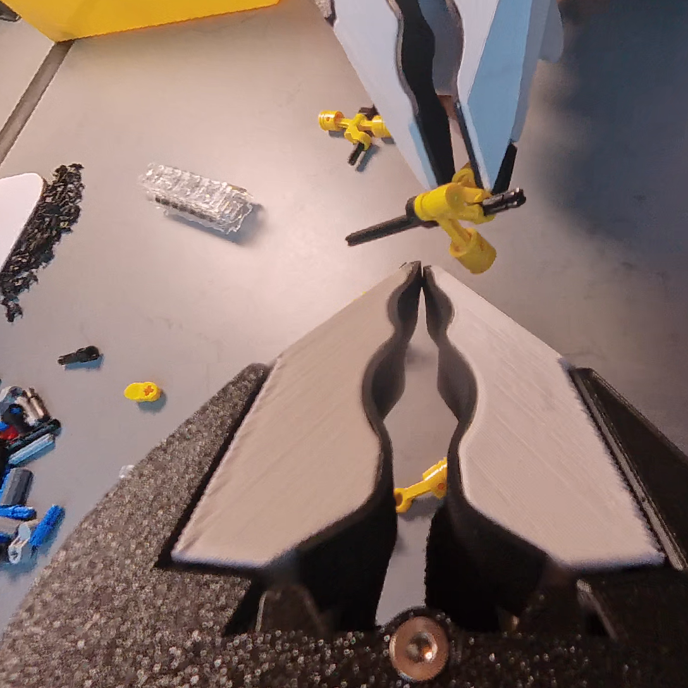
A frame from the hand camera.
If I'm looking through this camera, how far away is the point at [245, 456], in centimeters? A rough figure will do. 8 cm.
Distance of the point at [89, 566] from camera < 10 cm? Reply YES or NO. YES.
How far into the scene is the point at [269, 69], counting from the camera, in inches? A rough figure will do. 12 in.
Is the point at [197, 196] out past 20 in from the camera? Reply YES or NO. NO.
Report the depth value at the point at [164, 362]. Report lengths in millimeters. 254 mm.
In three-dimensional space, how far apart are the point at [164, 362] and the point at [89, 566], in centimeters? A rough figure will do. 19 cm.
